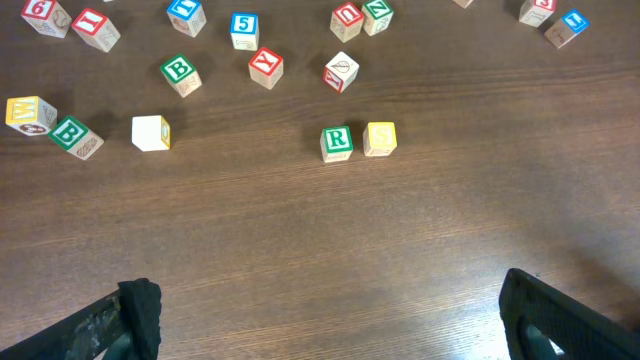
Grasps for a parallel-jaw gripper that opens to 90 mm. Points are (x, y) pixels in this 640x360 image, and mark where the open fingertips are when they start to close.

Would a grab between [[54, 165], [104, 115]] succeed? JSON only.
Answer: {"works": true}

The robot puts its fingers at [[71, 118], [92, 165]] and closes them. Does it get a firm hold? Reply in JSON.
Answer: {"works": true}

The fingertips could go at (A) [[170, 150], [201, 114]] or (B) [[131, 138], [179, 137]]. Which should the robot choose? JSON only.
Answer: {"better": "B", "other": "finger_hits_object"}

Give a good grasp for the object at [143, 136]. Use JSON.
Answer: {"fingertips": [[155, 112], [155, 164]]}

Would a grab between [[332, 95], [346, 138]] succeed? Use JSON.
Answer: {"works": false, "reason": "finger_hits_object"}

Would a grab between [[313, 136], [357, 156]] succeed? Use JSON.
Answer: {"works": true}

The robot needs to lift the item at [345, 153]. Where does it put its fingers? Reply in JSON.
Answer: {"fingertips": [[312, 149], [356, 145]]}

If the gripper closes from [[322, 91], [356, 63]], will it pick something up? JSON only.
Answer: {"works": true}

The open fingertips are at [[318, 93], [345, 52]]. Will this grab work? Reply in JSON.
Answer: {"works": true}

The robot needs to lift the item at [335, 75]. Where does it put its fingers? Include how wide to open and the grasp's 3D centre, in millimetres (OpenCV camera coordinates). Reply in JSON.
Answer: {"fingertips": [[316, 71], [350, 97]], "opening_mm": 53, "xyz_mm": [16, -119, 403]}

